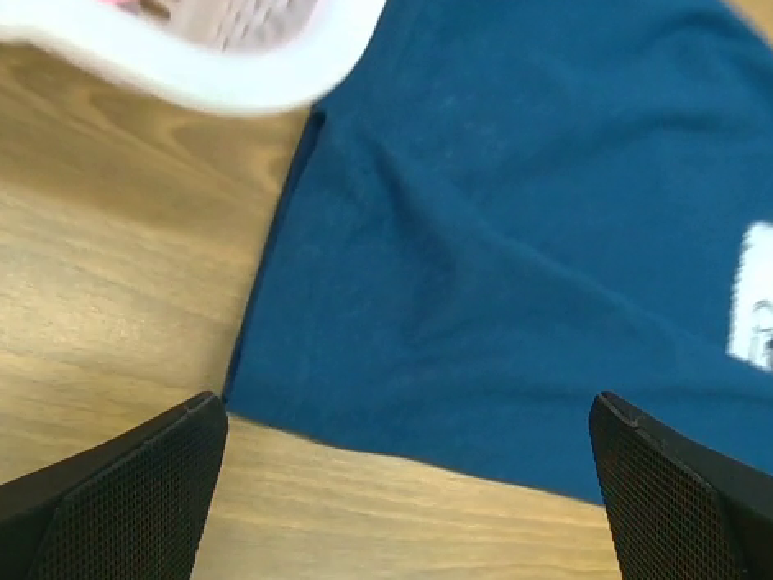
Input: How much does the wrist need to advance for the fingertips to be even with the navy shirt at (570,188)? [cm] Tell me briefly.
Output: 17 centimetres forward.
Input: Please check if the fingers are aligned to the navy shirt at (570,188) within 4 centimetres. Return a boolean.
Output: false
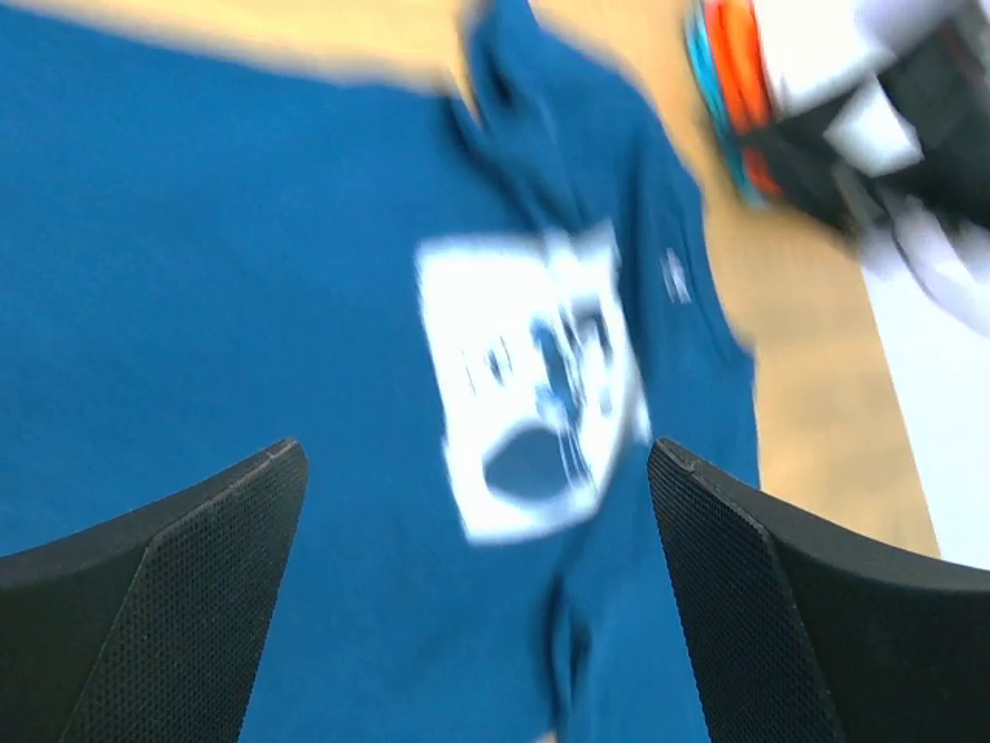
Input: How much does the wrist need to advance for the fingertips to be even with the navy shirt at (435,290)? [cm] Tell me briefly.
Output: 20 centimetres forward.
